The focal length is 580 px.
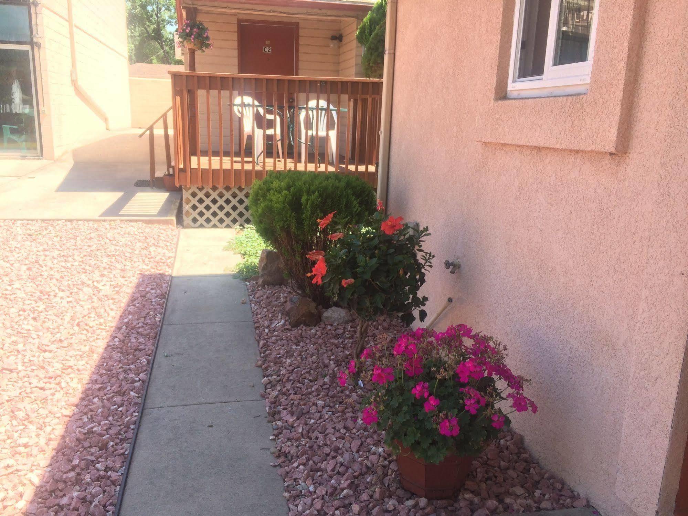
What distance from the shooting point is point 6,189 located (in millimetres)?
9406

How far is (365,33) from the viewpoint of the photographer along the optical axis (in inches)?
357

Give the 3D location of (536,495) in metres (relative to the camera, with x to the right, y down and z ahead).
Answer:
(0.85, 1.05, 2.58)

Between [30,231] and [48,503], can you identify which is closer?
[48,503]

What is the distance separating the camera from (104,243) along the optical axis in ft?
22.5

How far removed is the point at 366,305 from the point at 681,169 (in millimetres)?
1961

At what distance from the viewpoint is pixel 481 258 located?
337 centimetres

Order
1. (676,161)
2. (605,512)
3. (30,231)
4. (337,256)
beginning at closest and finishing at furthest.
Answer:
(676,161), (605,512), (337,256), (30,231)

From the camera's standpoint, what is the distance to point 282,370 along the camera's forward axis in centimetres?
395

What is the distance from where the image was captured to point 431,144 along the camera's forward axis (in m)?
4.21

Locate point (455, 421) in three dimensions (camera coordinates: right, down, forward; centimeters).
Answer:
(43, 64, 227)

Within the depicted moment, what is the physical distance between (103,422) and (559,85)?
9.68ft

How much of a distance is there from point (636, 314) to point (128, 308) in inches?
162

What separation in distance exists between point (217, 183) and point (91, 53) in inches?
446

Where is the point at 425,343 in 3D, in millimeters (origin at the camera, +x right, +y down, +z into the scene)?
(383, 399, 2729)

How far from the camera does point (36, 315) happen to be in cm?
476

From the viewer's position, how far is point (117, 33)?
69.0 ft

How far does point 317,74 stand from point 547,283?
1000 centimetres

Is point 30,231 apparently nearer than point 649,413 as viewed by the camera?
No

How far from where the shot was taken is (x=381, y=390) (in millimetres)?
2549

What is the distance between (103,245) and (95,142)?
683 cm

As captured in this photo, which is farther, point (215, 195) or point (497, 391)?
point (215, 195)

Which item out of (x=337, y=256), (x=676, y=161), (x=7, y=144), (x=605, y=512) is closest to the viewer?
(x=676, y=161)
